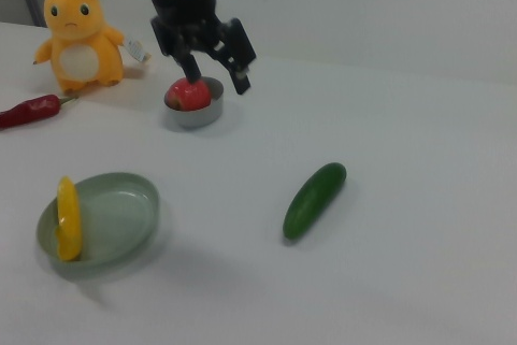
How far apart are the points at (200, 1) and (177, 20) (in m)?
0.035
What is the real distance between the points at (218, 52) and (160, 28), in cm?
9.8
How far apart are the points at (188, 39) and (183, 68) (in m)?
0.065
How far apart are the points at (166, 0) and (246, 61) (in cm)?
12.2
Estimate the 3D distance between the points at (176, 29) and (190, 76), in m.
0.084
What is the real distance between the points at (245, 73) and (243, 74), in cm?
0.3
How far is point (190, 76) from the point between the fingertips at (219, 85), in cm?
4.6
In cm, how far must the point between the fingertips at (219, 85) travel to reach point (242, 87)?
5.3
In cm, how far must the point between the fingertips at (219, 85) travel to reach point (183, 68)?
5.6
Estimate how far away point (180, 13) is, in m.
0.769
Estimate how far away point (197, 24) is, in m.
0.795
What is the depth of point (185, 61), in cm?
87.7
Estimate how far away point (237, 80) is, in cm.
82.2
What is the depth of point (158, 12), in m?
0.785
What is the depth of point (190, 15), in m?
0.772
